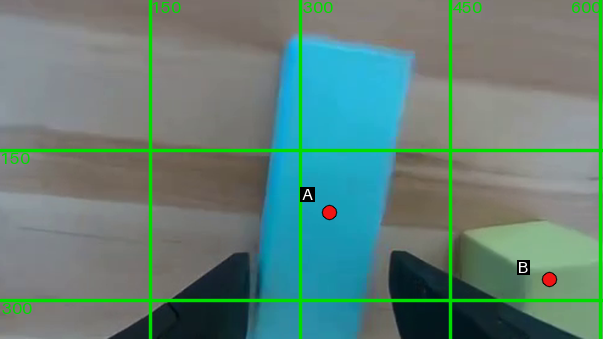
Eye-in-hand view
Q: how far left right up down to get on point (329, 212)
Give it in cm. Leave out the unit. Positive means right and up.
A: [0.0, 1.8]
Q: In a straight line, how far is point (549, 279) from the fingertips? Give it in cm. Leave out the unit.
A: 5.6
